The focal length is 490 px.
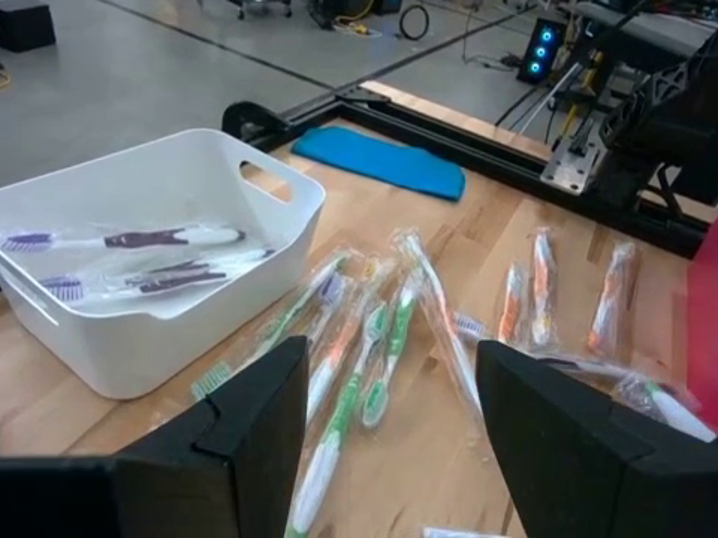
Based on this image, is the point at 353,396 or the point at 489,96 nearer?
the point at 353,396

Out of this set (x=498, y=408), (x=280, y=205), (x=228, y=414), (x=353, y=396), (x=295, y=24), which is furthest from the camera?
(x=295, y=24)

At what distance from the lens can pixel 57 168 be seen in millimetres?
1888

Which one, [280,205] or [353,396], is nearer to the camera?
[353,396]

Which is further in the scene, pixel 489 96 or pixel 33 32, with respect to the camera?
pixel 489 96

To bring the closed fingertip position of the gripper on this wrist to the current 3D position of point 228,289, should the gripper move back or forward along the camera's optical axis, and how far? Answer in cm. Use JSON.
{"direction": "forward", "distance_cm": 19.0}

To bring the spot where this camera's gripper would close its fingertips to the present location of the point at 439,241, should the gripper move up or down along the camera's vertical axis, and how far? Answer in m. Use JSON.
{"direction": "up", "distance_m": 0.047}

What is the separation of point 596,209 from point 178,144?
0.456m

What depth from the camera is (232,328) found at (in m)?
0.328

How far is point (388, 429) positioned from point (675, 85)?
417 mm

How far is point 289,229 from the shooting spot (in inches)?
15.33

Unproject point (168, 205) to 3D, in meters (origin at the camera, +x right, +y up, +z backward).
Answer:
(-0.152, 0.050, -0.382)

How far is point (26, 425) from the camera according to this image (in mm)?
260

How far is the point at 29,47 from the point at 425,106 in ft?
9.340

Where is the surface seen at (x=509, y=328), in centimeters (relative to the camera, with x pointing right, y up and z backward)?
(11.8, -4.7, -38.3)

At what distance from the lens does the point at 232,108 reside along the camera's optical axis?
0.552 meters

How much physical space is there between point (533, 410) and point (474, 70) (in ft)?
13.660

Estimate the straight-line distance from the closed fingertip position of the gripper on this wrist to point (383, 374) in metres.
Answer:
0.227

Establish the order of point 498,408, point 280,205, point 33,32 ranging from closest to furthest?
point 498,408
point 280,205
point 33,32

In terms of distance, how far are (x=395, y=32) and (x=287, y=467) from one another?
461.6 cm

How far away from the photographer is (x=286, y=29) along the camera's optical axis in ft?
12.378

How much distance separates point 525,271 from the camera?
462 mm

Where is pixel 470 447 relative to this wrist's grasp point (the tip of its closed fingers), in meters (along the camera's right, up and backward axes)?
(0.062, -0.092, -0.194)

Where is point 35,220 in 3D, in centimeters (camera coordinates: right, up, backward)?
(-20.5, 3.1, -29.9)

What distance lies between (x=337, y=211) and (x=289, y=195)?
0.054 meters

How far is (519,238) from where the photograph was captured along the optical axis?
1.673ft

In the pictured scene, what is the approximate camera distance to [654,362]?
0.401 m
